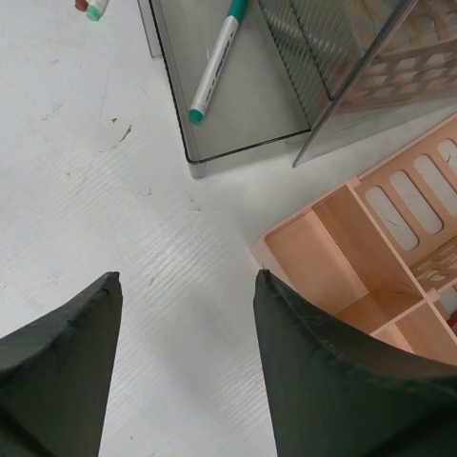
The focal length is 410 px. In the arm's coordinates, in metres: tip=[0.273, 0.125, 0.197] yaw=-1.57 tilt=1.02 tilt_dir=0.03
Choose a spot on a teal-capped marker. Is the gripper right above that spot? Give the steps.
Teal-capped marker: at (219, 52)
Going straight down, the gripper lands at: (204, 285)
Gap right in the image ≈ 0.015 m
Gap up in the image ≈ 0.188 m
Image right, in the arm's axes = (cos(yaw), sin(yaw)) = (cos(-1.57), sin(-1.57)) = (0.001, -1.000)
Image up, in the arm's axes = (-sin(yaw), cos(yaw)) = (1.000, 0.001)
Move = gap right × image right + gap up × image up = 0.015 × (0.001, -1.000) + 0.188 × (1.000, 0.001) = (0.188, -0.015) m
New position = tip + move = (0.273, 0.125) + (0.188, -0.015) = (0.461, 0.110) m
Distance to move = √(0.188² + (-0.015)²) = 0.189 m
Lined up (within 0.02 m)? 0.189 ≥ 0.02, so no
